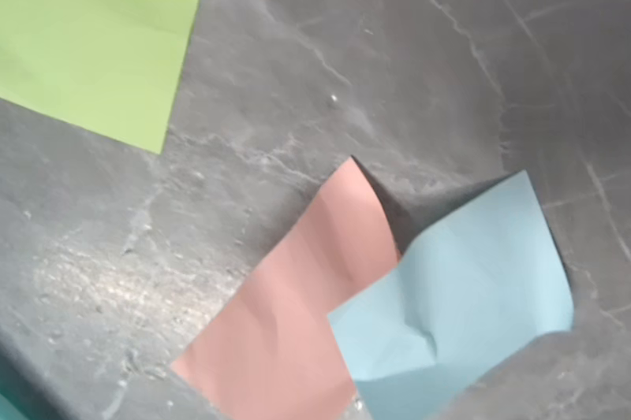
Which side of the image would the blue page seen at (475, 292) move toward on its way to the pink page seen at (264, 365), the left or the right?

Left.

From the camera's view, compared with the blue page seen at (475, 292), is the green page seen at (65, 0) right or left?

Left.

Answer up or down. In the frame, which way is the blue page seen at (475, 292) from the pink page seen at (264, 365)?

Up.

